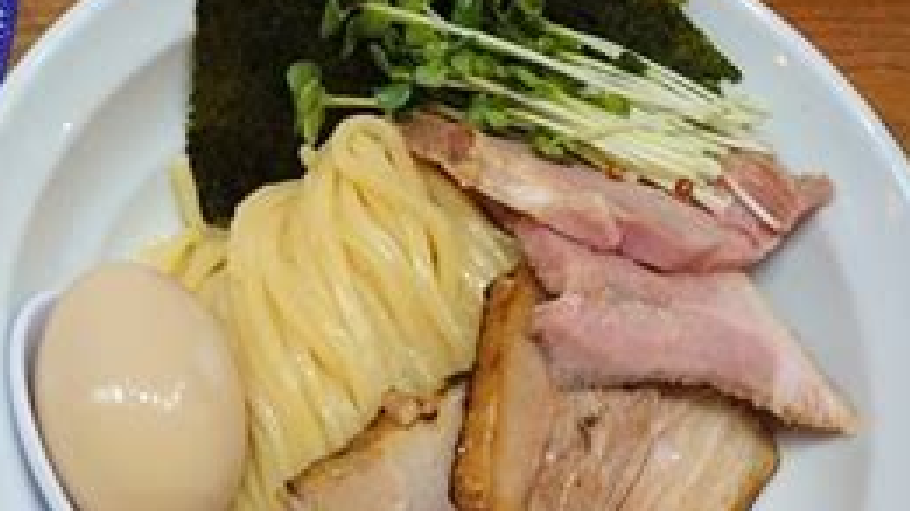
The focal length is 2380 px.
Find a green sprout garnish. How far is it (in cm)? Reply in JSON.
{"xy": [519, 78], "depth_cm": 52.8}
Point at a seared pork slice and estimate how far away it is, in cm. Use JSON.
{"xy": [607, 201], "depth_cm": 51.1}
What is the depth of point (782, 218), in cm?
51.1
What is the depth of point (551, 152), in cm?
52.9
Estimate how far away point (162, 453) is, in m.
0.481
